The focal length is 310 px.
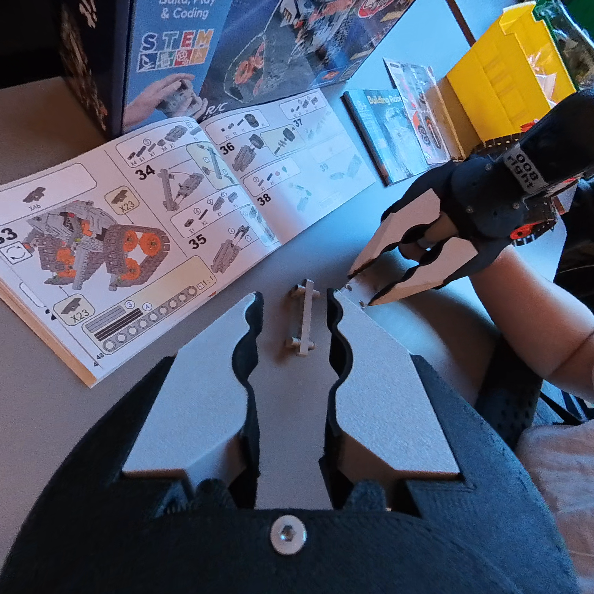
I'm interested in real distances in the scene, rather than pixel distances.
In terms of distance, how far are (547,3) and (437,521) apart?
1052mm

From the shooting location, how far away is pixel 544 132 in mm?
212

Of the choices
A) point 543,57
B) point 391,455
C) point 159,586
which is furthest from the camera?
point 543,57

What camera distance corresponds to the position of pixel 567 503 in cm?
30.0

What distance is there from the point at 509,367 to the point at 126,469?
495 millimetres

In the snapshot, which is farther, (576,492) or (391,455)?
(576,492)

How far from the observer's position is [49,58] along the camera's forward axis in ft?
0.76

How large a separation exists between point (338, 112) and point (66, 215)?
0.32 m

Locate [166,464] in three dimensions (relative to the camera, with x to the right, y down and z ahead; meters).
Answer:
(-0.028, 0.036, 0.062)

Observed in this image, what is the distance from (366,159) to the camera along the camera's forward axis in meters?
0.40

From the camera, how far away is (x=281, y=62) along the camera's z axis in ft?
0.90

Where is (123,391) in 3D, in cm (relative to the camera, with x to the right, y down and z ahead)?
(-11.3, 6.3, 19.4)

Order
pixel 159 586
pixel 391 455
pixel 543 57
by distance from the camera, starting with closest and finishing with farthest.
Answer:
pixel 159 586
pixel 391 455
pixel 543 57

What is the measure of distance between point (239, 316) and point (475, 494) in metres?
0.09

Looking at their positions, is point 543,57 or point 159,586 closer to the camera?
point 159,586

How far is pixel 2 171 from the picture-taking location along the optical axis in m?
0.20

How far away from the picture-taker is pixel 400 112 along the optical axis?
1.518 ft

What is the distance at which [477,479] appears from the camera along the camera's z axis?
5.8cm

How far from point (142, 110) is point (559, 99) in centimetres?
79.4

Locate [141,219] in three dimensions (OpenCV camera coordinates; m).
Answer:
(-0.111, -0.053, 0.223)

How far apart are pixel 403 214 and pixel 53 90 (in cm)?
27.1

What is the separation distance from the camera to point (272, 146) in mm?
311
